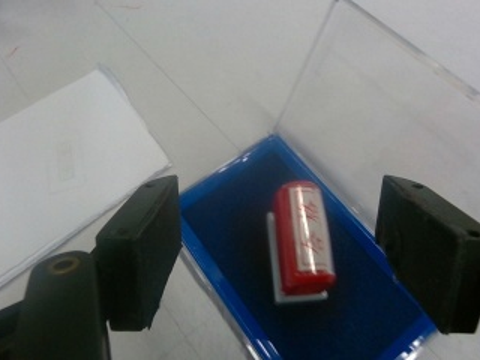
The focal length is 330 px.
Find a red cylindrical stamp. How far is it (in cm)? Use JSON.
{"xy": [306, 267], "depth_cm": 13.1}
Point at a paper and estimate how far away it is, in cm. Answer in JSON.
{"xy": [35, 177], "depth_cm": 20.9}
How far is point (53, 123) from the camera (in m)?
0.227
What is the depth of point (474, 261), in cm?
6.8
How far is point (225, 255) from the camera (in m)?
0.171
